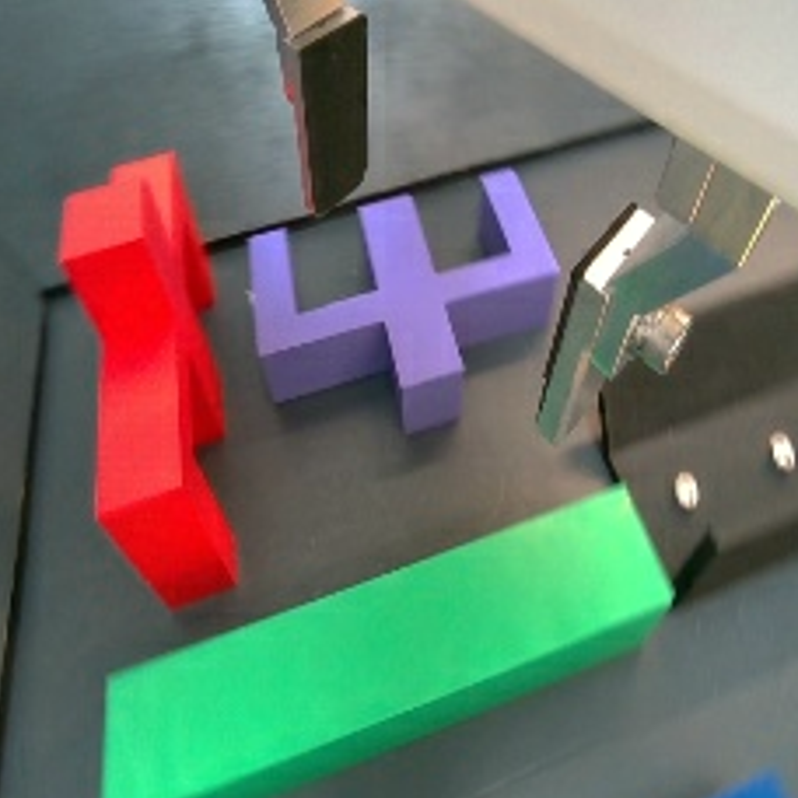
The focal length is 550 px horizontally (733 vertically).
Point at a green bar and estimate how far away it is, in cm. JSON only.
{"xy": [204, 733], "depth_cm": 18.1}
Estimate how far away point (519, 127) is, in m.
0.359
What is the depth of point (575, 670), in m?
0.218
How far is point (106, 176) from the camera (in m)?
0.324
